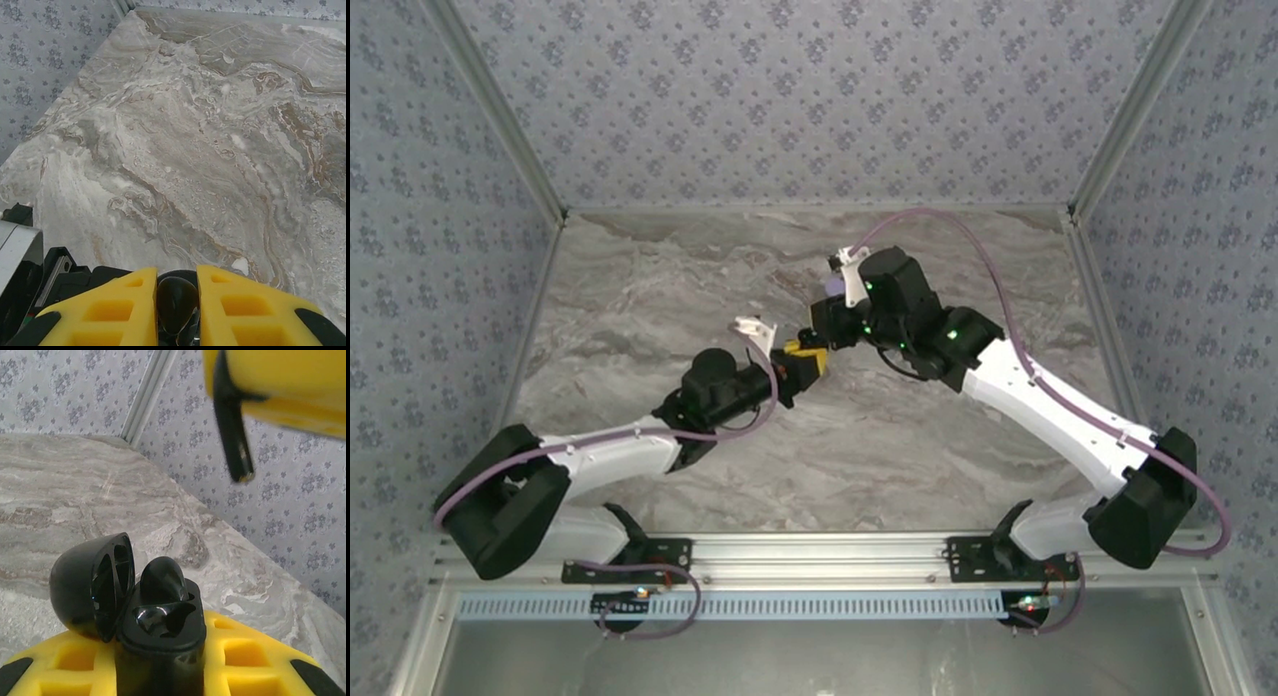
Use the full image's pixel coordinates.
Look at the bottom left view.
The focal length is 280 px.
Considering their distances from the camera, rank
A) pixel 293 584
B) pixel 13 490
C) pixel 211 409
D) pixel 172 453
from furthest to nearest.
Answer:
pixel 172 453
pixel 211 409
pixel 293 584
pixel 13 490

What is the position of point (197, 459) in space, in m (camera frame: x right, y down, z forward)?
(0.063, -0.166, 0.752)

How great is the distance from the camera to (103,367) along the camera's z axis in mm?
633

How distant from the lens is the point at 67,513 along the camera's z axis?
0.418 m

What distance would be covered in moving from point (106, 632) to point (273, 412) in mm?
63

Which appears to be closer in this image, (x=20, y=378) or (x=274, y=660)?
(x=274, y=660)

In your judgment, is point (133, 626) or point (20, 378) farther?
point (20, 378)

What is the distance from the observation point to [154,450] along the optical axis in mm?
820

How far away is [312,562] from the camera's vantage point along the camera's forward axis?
2.148ft

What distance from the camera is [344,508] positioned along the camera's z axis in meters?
0.600

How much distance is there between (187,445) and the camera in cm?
75.8

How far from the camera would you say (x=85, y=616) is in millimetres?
58

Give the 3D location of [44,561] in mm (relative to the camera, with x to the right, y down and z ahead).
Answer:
(-154, 46, 331)

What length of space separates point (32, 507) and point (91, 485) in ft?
0.446

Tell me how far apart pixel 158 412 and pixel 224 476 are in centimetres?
26.3

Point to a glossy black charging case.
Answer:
[159,635]

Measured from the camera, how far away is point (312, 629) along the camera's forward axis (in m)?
0.486

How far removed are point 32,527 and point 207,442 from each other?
0.502 metres
